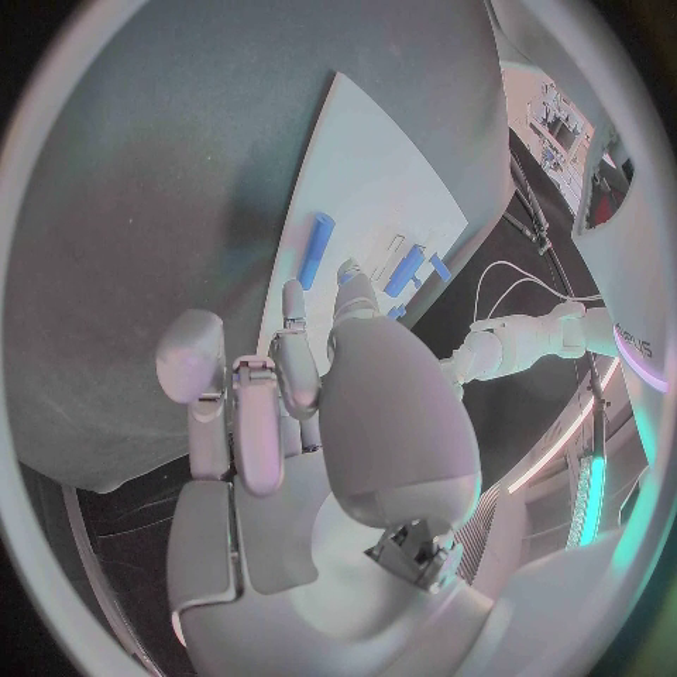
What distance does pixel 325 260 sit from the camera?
16.3cm

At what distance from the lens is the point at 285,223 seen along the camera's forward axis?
115 mm

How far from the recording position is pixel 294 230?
0.401ft

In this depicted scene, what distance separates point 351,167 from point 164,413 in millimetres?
290

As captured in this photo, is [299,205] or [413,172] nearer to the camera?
[299,205]

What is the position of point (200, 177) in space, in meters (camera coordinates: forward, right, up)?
(0.065, -0.062, 0.061)

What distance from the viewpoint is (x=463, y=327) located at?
70.5cm

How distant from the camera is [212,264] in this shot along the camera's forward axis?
0.10 meters

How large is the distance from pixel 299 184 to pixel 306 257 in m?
0.04

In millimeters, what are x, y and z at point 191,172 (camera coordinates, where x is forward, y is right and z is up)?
(60, -65, 61)

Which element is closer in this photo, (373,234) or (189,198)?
(189,198)

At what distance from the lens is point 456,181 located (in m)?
0.18

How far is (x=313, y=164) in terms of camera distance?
0.09 meters

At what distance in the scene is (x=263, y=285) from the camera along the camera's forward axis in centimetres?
14.6

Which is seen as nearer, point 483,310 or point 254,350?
point 254,350

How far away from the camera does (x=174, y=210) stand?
66 millimetres

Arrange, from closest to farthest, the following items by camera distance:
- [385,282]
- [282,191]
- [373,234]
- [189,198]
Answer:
[189,198] < [282,191] < [373,234] < [385,282]

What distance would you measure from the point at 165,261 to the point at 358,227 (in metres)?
0.15

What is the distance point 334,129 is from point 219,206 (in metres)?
0.07

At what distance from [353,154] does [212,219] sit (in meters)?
0.09

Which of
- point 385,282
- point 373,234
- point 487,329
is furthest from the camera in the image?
point 487,329

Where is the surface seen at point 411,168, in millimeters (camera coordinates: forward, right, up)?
(134, 70, 119)

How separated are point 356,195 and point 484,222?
0.50m
